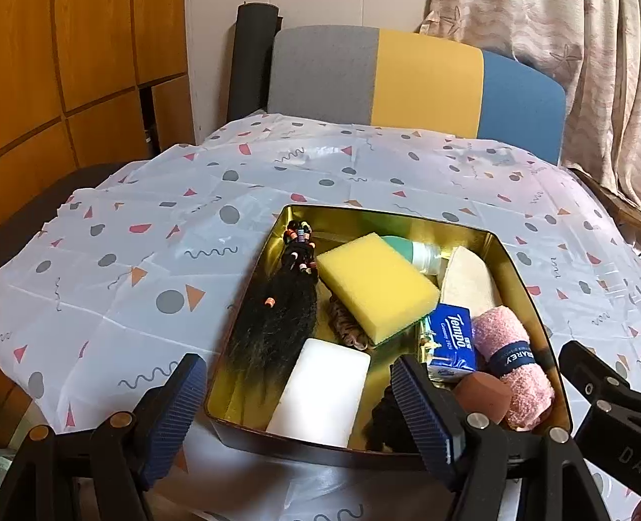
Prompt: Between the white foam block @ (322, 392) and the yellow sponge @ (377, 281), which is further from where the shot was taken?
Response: The yellow sponge is farther.

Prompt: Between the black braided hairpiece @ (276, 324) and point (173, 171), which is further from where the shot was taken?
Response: Point (173, 171) is farther.

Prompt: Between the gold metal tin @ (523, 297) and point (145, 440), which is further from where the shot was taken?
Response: The gold metal tin @ (523, 297) is farther.

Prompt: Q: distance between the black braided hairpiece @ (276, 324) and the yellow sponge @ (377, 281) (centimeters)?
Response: About 9.3 cm, straight-line.

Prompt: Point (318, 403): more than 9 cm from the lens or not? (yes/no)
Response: Yes

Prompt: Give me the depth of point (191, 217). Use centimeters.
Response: Close to 42.6 cm.

